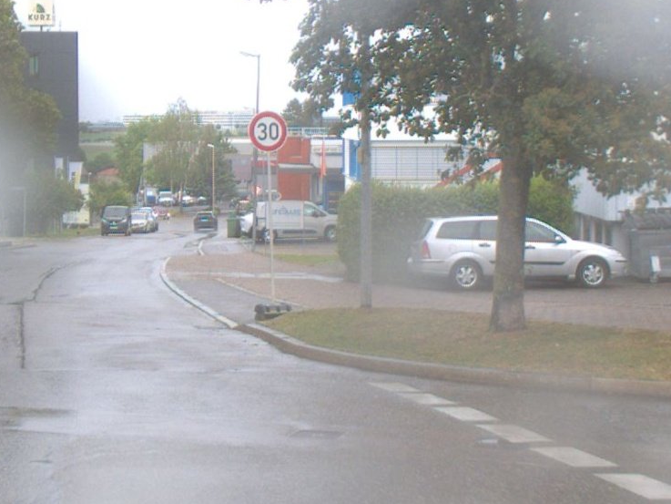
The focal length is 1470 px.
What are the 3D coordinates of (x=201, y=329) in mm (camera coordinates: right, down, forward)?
(-1840, 1017, 20252)

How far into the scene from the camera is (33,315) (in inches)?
883

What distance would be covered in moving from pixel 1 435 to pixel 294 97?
1302 cm

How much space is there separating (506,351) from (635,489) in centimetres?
681

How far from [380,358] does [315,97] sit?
4.02 metres

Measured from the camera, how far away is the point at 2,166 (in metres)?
51.1

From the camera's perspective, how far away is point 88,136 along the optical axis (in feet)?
71.7

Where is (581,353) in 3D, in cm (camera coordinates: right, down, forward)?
(232, 91, 1454)

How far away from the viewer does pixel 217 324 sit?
2173 centimetres

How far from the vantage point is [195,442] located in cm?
927

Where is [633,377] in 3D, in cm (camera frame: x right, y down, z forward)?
(250, 101, 1299)

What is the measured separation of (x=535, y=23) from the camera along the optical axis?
1573 centimetres

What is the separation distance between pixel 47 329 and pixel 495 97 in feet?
23.6

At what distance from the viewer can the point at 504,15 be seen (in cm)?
1691

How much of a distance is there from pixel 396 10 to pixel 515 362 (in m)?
5.35

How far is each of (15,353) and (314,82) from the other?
4989 mm

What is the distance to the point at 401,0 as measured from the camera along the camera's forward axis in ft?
52.6

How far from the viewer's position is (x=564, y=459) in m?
9.01
